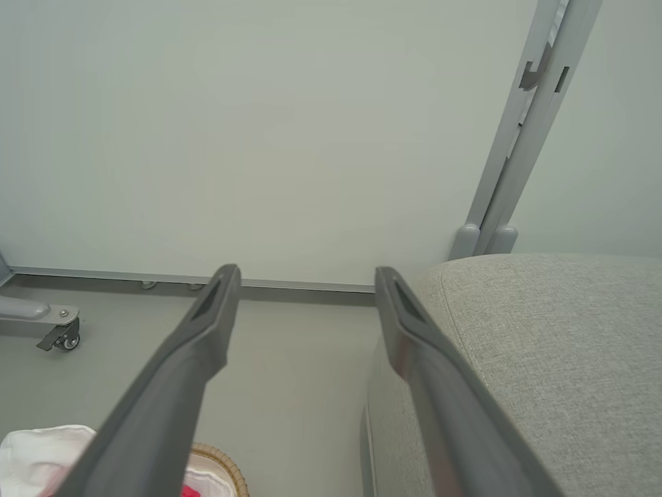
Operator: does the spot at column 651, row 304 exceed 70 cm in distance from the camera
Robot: No.
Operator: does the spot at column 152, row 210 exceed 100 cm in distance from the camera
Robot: No.
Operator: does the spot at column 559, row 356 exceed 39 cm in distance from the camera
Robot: No.
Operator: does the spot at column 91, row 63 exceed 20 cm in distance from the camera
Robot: Yes.
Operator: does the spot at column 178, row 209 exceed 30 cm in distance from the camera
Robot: Yes.
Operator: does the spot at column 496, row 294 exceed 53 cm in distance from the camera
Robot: No.
